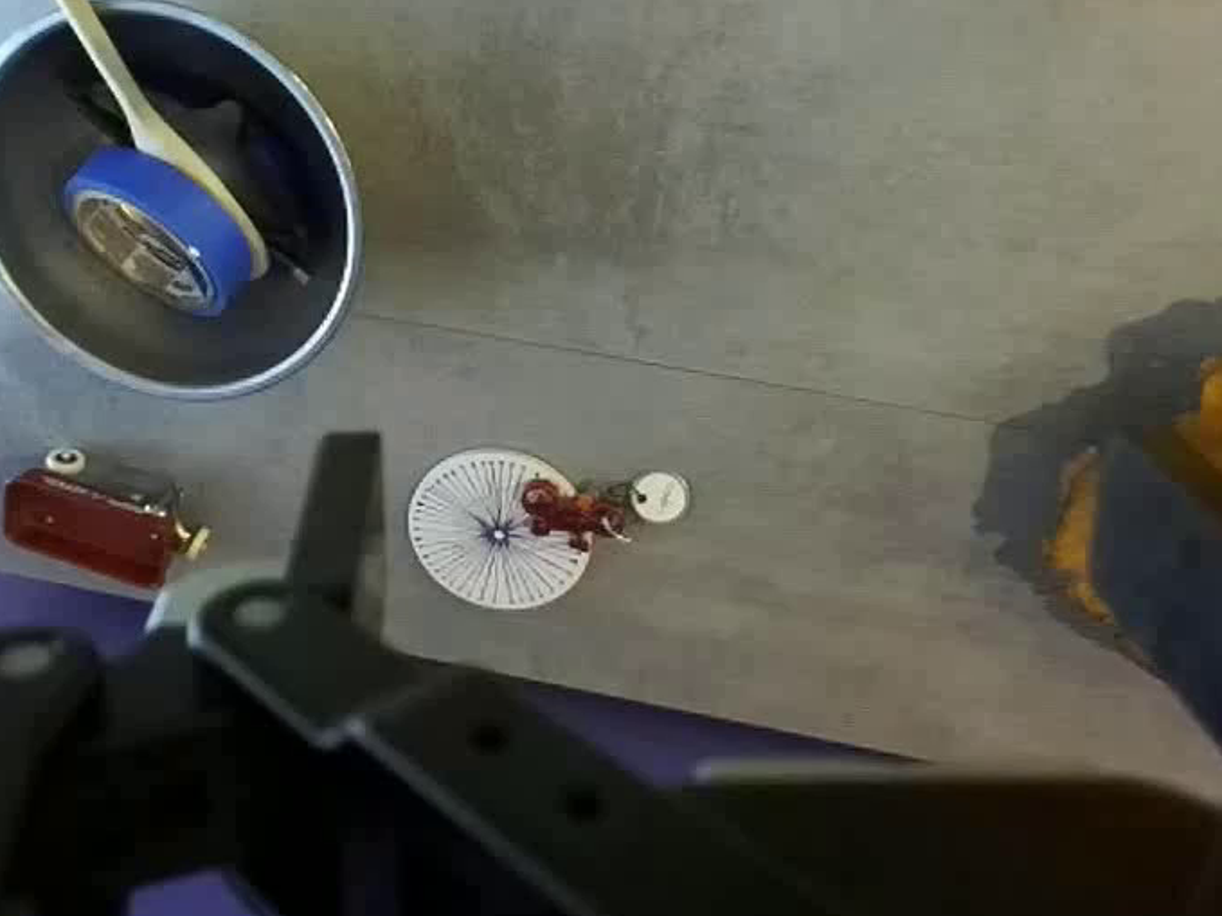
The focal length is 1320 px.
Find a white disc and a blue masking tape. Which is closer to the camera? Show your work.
White disc: pixel (508, 569), depth ≈ 75.8 cm
Blue masking tape: pixel (148, 218), depth ≈ 61.1 cm
Depths: 61.1 < 75.8
Closer: blue masking tape
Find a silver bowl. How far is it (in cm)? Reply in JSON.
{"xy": [188, 357], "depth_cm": 66.2}
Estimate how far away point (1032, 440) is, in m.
0.66
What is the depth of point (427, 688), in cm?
9.8
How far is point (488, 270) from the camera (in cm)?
67.9
